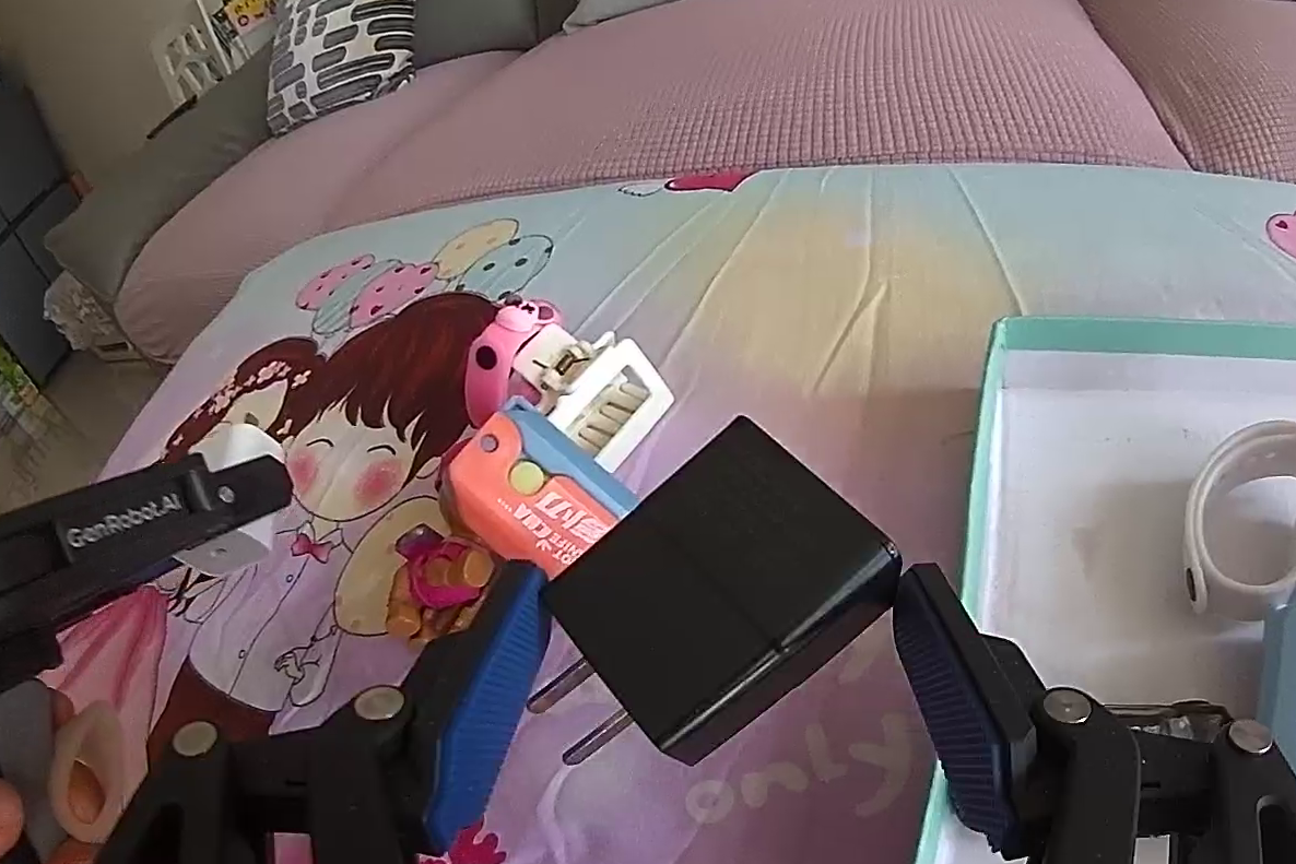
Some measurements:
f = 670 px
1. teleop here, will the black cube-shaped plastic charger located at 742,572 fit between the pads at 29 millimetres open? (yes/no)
no
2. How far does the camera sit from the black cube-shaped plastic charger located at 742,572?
about 4.1 inches
